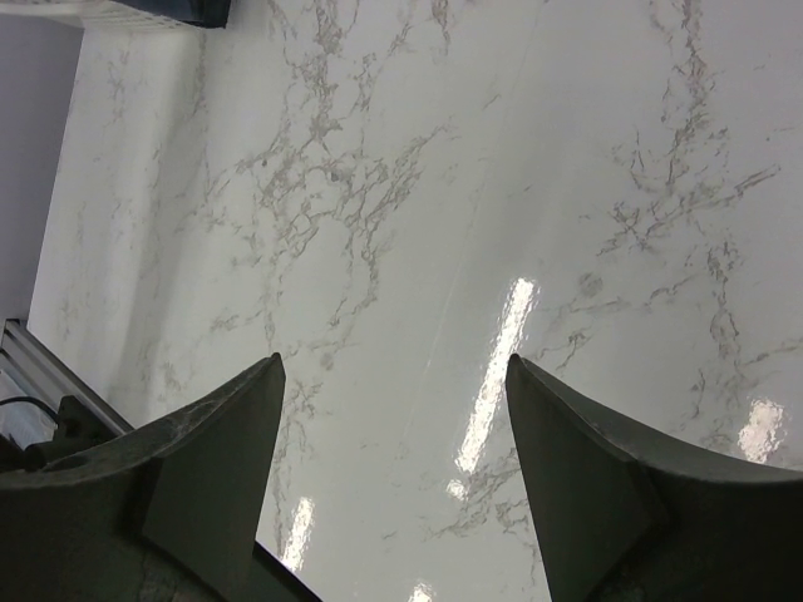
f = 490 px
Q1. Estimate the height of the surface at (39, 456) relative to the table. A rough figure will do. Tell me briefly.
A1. It's 70 millimeters up.

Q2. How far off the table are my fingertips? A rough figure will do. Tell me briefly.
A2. I'd estimate 156 millimeters.

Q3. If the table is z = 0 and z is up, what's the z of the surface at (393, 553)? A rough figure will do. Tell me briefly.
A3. Its height is 0 millimeters.

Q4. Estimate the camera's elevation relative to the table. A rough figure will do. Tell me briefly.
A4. The camera is at 281 millimeters.

